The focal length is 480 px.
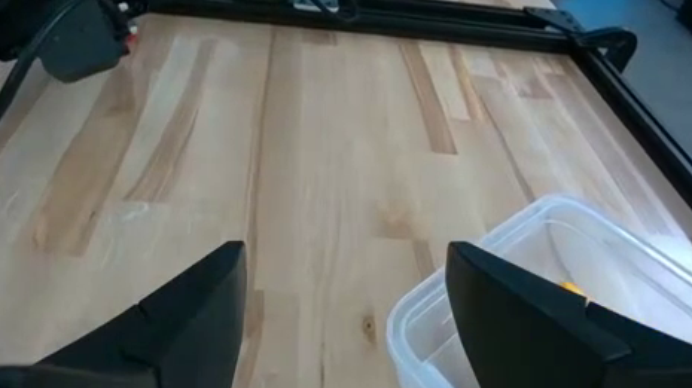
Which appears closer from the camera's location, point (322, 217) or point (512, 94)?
point (322, 217)

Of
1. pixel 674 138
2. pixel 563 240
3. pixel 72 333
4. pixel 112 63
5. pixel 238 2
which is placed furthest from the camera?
pixel 238 2

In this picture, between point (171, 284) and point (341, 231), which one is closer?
point (171, 284)

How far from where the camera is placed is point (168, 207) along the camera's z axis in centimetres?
32.0

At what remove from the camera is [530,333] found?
0.08 m

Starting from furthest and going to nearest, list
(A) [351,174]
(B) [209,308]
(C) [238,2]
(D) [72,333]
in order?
(C) [238,2]
(A) [351,174]
(D) [72,333]
(B) [209,308]

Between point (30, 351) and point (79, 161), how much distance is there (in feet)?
0.48

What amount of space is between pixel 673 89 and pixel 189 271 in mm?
2969

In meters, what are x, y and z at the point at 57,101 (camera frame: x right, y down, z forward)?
(-0.238, -0.076, 0.379)

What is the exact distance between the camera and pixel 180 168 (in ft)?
1.14

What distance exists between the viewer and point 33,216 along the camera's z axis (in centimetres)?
29.6

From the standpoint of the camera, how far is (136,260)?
286mm

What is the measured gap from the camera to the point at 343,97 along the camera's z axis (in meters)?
0.45

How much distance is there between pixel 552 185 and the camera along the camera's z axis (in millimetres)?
403

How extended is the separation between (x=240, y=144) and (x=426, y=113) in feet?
0.58

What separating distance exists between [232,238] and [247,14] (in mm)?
311

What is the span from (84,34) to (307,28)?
0.927 ft

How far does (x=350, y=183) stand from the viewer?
366mm

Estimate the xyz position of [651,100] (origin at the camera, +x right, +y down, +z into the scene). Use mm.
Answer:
(1455, -452, 2392)

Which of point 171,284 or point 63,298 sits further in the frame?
point 63,298

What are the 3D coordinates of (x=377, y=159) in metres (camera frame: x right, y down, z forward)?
(0.024, -0.028, 0.391)

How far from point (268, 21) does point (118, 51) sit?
246mm

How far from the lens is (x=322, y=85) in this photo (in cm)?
45.7
